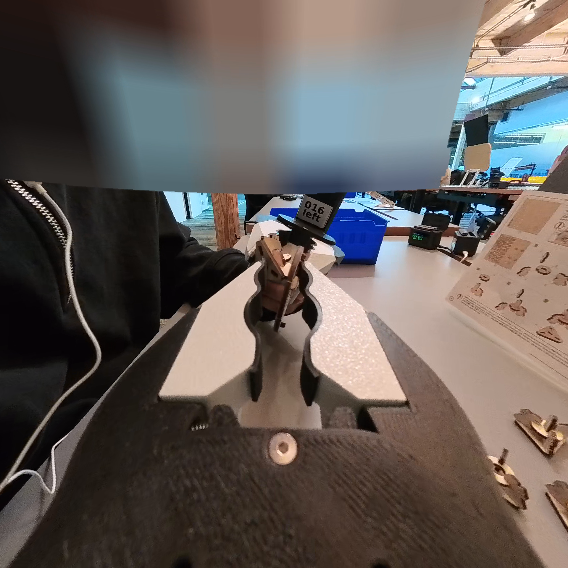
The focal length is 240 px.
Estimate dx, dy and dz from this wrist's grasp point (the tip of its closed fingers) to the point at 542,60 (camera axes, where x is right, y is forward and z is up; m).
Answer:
(4.705, 4.187, 4.055)

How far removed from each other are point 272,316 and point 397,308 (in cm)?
20.2

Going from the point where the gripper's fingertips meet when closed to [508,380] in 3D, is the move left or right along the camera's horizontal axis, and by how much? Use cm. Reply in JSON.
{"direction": "right", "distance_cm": 22.8}

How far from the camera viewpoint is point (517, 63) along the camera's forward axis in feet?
14.774

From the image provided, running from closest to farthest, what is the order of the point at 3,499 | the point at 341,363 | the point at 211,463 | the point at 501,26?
the point at 211,463
the point at 341,363
the point at 3,499
the point at 501,26

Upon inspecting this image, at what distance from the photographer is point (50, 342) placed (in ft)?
0.625

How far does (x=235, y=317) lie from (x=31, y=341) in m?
0.196

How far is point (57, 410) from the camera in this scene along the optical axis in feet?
0.653

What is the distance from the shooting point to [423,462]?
48 millimetres

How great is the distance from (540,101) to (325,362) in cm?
754.3

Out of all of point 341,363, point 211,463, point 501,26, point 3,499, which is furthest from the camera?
point 501,26

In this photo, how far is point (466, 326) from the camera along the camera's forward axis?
330 millimetres

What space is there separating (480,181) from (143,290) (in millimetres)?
3169

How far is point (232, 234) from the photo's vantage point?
6.715ft

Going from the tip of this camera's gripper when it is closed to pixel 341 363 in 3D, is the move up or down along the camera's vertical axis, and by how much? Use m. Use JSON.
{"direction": "down", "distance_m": 0.039}

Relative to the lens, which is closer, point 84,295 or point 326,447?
point 326,447

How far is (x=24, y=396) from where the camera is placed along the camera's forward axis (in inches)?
6.48

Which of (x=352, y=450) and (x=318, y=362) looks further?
(x=318, y=362)

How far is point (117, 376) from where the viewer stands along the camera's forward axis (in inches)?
9.98

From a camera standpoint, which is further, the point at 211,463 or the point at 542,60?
the point at 542,60

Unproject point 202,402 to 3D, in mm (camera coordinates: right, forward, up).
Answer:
(-22, 63, -31)

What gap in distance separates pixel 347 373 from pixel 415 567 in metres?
0.037

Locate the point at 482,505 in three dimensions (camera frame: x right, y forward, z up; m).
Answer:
(0.038, 0.045, -0.042)

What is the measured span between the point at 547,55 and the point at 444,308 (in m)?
7.263

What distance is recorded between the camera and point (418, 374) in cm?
7.0

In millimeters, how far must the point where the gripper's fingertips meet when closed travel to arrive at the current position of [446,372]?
226

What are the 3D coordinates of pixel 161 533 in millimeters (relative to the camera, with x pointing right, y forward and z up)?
(-20, 39, -41)
